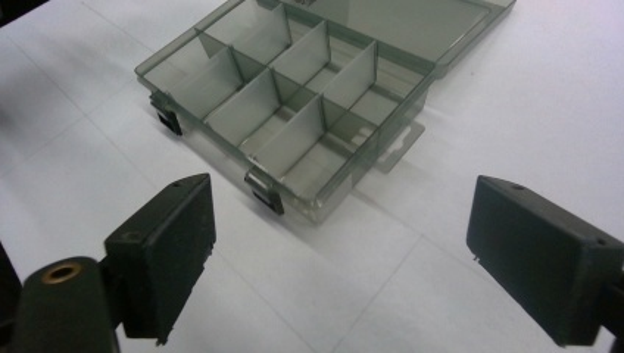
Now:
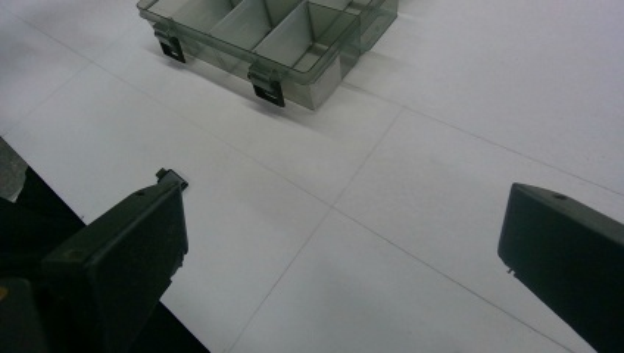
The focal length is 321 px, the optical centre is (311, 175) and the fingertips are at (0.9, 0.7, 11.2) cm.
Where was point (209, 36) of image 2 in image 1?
[207, 126]
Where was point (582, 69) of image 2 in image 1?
out of view
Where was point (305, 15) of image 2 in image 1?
[317, 107]
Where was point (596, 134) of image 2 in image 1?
out of view
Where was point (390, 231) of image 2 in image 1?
out of view
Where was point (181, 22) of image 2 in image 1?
[178, 101]
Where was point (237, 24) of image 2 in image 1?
[242, 106]
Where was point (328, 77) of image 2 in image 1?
[337, 195]
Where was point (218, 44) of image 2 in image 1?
[215, 136]
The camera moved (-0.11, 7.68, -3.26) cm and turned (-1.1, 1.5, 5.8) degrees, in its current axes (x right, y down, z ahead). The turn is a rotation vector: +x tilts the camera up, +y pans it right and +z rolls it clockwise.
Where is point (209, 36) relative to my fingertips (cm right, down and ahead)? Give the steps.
In image 1: (207, 126)
Lens distortion: small
With the camera's turn undone = (207, 126) rotated by (1.1, -1.5, -5.8) degrees = (193, 131)
Parallax in y = 131 - 36 = 95 px
Pixels from centre = 131 - 175 = -44 px
Depth = (focal length · move down - pixels from centre · move ahead) / parallax = (321 · 7.68 - (-44) · (-3.26)) / 95 = (2465.28 - 143.44) / 95 = 2321.84 / 95 = 24.4 cm
Right of the camera ≈ -7.8 cm
Down from the camera ≈ -10.8 cm
Offset = (right, down, depth) - fingertips = (-7.8, -10.8, 24.4) - (0.9, 0.7, 11.2) = (-8.7, -11.5, 13.2) cm
Between the fingers? no
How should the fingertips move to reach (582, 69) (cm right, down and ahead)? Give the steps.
In image 1: out of view, so can't triangulate
Depth ≈ 22.3 cm
Right of the camera ≈ 19.0 cm
Down from the camera ≈ -7.5 cm
Offset = (right, down, depth) - fingertips = (19.0, -7.5, 22.3) - (0.9, 0.7, 11.2) = (18.1, -8.2, 11.1) cm
Between the fingers? no
